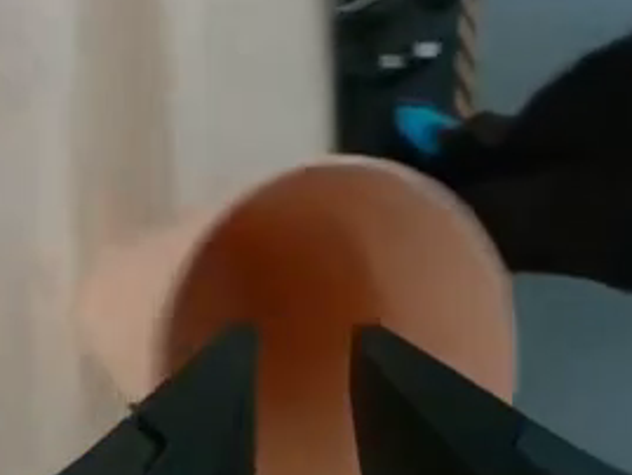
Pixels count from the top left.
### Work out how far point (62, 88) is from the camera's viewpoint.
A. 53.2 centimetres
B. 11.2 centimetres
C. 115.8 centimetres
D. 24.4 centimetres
D.

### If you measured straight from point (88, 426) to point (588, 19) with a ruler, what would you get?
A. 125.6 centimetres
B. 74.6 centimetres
A.

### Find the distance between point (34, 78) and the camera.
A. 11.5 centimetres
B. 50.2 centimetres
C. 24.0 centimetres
C.

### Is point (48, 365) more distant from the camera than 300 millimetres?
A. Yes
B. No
B.

